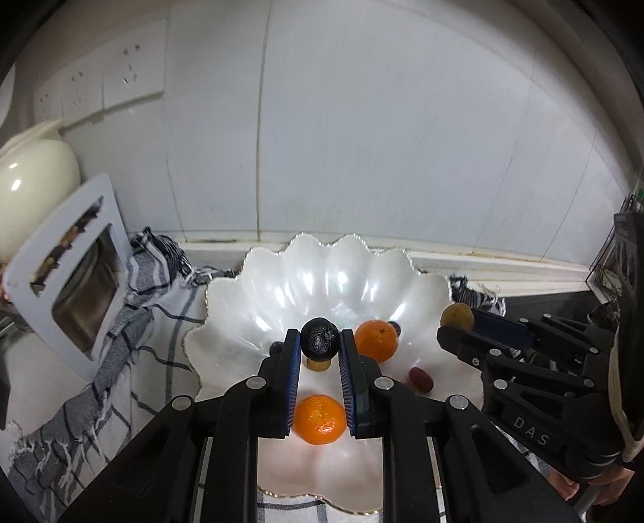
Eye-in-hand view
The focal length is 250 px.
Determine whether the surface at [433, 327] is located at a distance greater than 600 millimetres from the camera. No
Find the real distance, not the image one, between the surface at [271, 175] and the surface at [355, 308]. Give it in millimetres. The real-world distance between the surface at [271, 175] and the surface at [355, 308] is approximately 185 millimetres.
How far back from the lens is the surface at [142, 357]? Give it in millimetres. Relative to the camera, the surface at [142, 357] sits at a depth of 199 millimetres.
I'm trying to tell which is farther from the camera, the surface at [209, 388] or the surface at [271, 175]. Out of the surface at [209, 388] and the surface at [271, 175], the one further from the camera is the surface at [271, 175].
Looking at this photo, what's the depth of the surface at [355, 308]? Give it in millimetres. The distance between the lens and the surface at [355, 308] is 298 millimetres.
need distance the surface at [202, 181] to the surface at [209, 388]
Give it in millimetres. The direct distance between the surface at [202, 181] and the surface at [209, 388] works out to 220 millimetres.
